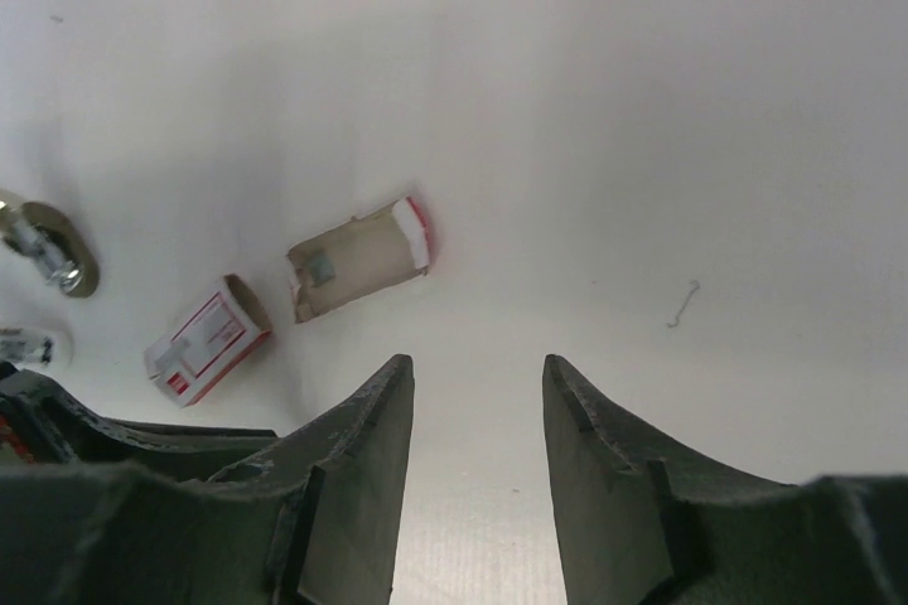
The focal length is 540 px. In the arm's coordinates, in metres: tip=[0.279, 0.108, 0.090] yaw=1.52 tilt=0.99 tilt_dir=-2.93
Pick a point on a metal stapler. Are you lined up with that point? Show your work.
Metal stapler: at (39, 241)
Spot straight below the gripper: (554, 353)
Offset right in the image: about -0.312 m
Offset up in the image: about 0.064 m
Image right, in the arm's axes = (cos(yaw), sin(yaw)) = (cos(1.52), sin(1.52)) = (0.051, 0.999)
Image up, in the arm's axes = (-sin(yaw), cos(yaw)) = (-0.999, 0.051)
Move = offset right * image right + offset up * image up = -0.312 * (0.051, 0.999) + 0.064 * (-0.999, 0.051) = (-0.080, -0.308) m
New position = tip + move = (0.279, 0.108) + (-0.080, -0.308) = (0.199, -0.200) m
Length of the move = sqrt((-0.080)^2 + (-0.308)^2) = 0.318 m
Lined up (within 0.02 m)? 0.318 >= 0.02, so no
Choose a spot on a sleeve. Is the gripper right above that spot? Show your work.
Sleeve: at (206, 338)
Spot straight below the gripper: (554, 353)
Offset right in the image: about -0.178 m
Offset up in the image: about 0.006 m
Image right, in the arm's axes = (cos(yaw), sin(yaw)) = (cos(1.52), sin(1.52)) = (0.051, 0.999)
Image up, in the arm's axes = (-sin(yaw), cos(yaw)) = (-0.999, 0.051)
Move = offset right * image right + offset up * image up = -0.178 * (0.051, 0.999) + 0.006 * (-0.999, 0.051) = (-0.015, -0.178) m
New position = tip + move = (0.279, 0.108) + (-0.015, -0.178) = (0.264, -0.070) m
Length of the move = sqrt((-0.015)^2 + (-0.178)^2) = 0.179 m
Lined up (within 0.02 m)? 0.179 >= 0.02, so no
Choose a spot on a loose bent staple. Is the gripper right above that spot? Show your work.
Loose bent staple: at (682, 304)
Spot straight below the gripper: (554, 353)
Offset right in the image: about 0.052 m
Offset up in the image: about 0.020 m
Image right, in the arm's axes = (cos(yaw), sin(yaw)) = (cos(1.52), sin(1.52)) = (0.051, 0.999)
Image up, in the arm's axes = (-sin(yaw), cos(yaw)) = (-0.999, 0.051)
Move = offset right * image right + offset up * image up = 0.052 * (0.051, 0.999) + 0.020 * (-0.999, 0.051) = (-0.017, 0.053) m
New position = tip + move = (0.279, 0.108) + (-0.017, 0.053) = (0.262, 0.161) m
Length of the move = sqrt((-0.017)^2 + 0.053^2) = 0.056 m
Lined up (within 0.02 m)? 0.056 >= 0.02, so no
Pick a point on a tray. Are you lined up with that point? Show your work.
Tray: at (362, 259)
Spot straight below the gripper: (554, 353)
Offset right in the image: about -0.093 m
Offset up in the image: about 0.044 m
Image right, in the arm's axes = (cos(yaw), sin(yaw)) = (cos(1.52), sin(1.52)) = (0.051, 0.999)
Image up, in the arm's axes = (-sin(yaw), cos(yaw)) = (-0.999, 0.051)
Move = offset right * image right + offset up * image up = -0.093 * (0.051, 0.999) + 0.044 * (-0.999, 0.051) = (-0.049, -0.091) m
New position = tip + move = (0.279, 0.108) + (-0.049, -0.091) = (0.230, 0.017) m
Length of the move = sqrt((-0.049)^2 + (-0.091)^2) = 0.103 m
Lined up (within 0.02 m)? 0.103 >= 0.02, so no
